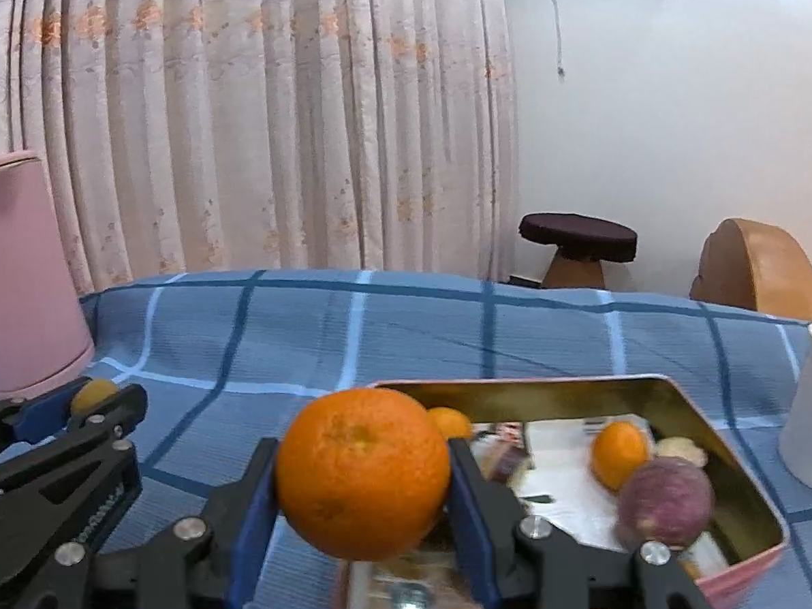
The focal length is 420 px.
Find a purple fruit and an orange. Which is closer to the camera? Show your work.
Purple fruit: pixel (665, 503), depth ≈ 13.5 cm
Orange: pixel (362, 475), depth ≈ 8.9 cm
Compare the depths: 8.9 < 13.5
Closer: orange
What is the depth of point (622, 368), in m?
0.271
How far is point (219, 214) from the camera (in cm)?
114.2
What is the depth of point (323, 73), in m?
1.136
